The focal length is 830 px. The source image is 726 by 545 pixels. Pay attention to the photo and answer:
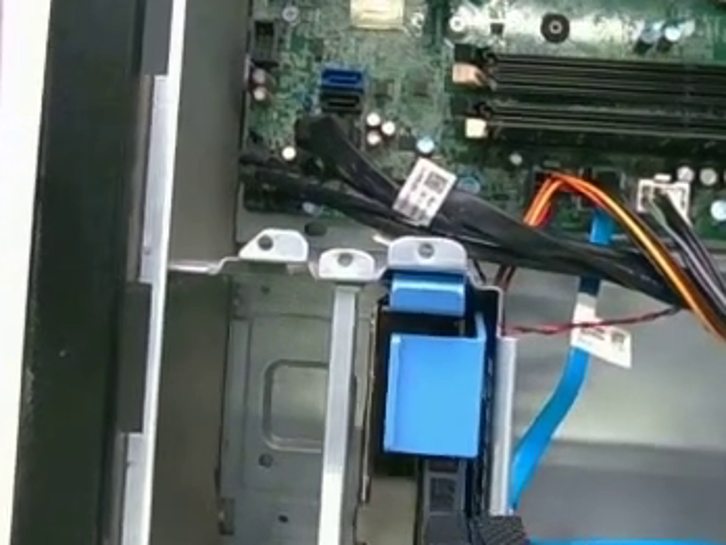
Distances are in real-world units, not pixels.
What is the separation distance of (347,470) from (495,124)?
0.149 metres

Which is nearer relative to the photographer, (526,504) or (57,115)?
(57,115)

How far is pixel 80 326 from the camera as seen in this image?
6.86 inches

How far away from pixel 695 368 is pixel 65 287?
0.842 feet

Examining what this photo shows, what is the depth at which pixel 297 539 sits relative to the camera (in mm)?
344

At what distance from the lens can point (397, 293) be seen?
179 millimetres

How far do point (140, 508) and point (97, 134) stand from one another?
0.079 meters

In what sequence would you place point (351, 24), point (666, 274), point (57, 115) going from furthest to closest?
point (351, 24) → point (666, 274) → point (57, 115)

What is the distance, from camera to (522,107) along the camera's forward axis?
31.1 cm

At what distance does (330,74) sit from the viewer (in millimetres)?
320

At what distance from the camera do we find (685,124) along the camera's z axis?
30.8 cm

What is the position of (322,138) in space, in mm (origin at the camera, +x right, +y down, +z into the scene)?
(-13, -45, 278)

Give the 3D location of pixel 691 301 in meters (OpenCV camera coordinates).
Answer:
(0.107, 0.009, 0.263)

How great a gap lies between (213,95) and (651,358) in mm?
202

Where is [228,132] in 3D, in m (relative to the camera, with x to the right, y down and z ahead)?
(-0.048, -0.051, 0.302)

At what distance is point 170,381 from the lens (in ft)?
0.864

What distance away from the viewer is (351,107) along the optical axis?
12.55 inches

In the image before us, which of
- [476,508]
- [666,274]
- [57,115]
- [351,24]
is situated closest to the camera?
[57,115]

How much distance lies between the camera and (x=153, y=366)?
7.10 inches

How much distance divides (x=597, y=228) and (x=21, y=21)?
0.257 meters

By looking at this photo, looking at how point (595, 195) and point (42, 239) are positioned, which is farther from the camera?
point (595, 195)

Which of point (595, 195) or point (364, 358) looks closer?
point (364, 358)

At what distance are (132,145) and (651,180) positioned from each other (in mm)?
195
